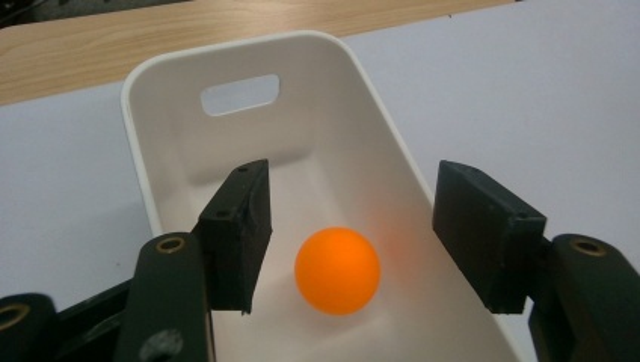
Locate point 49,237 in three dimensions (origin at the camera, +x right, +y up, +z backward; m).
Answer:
(-0.167, -0.035, -0.200)

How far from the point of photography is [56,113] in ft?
0.766

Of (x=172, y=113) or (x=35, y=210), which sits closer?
(x=172, y=113)

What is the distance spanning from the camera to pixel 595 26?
13.77 inches

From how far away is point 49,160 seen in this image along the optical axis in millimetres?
219

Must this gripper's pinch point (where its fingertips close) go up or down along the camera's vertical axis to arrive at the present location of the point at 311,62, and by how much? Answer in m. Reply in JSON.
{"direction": "up", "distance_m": 0.061}

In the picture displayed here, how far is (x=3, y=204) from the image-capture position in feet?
0.671

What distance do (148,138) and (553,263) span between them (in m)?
0.143

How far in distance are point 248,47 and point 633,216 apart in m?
0.307

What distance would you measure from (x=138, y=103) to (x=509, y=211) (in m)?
0.133

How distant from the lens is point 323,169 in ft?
0.747

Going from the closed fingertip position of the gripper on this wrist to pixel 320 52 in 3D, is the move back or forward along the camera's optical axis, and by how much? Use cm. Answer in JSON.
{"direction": "forward", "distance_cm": 4.6}

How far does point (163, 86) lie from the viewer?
142mm

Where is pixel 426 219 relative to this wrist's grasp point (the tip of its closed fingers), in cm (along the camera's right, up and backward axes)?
(3.1, -1.3, -1.4)

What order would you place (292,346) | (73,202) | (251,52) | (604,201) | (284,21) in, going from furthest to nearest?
(284,21) → (604,201) → (73,202) → (292,346) → (251,52)

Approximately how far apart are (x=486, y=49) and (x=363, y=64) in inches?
5.07

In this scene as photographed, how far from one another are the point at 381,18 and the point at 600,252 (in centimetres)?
33.6

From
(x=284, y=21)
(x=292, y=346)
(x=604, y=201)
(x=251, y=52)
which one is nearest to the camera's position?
(x=251, y=52)

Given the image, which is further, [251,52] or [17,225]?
[17,225]

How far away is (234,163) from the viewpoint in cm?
21.0

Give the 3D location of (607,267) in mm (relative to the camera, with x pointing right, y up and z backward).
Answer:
(54, -16, -61)

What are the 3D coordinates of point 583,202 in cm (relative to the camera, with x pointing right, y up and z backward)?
(20.4, -1.7, -25.2)

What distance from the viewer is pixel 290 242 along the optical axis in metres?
0.213

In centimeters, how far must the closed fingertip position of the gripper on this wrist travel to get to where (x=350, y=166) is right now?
7.5

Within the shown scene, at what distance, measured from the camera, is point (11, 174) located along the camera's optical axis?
0.213 meters

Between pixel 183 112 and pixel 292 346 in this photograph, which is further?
pixel 292 346

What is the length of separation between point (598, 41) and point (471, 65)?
160 mm
